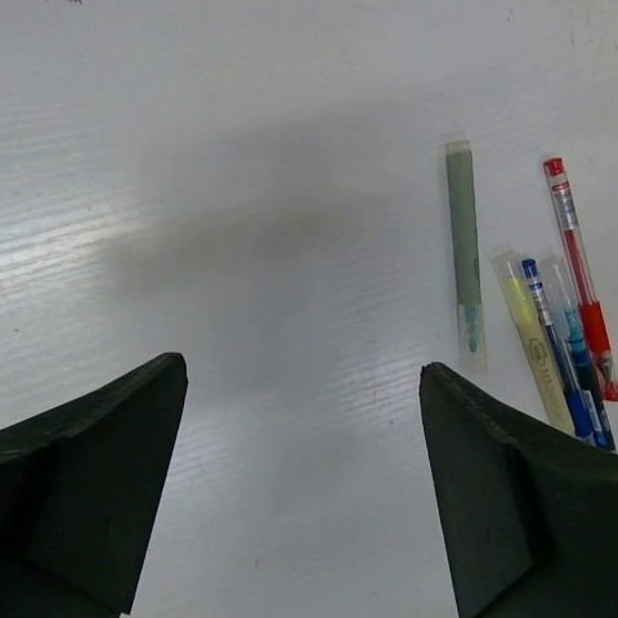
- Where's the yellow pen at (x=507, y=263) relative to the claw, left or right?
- right
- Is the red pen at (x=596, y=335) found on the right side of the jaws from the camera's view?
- yes
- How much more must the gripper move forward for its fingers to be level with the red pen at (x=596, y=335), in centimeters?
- 9.1 centimeters
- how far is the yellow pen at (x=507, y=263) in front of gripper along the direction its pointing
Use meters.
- 0.109 meters
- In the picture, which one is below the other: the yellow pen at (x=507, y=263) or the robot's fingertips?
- the robot's fingertips
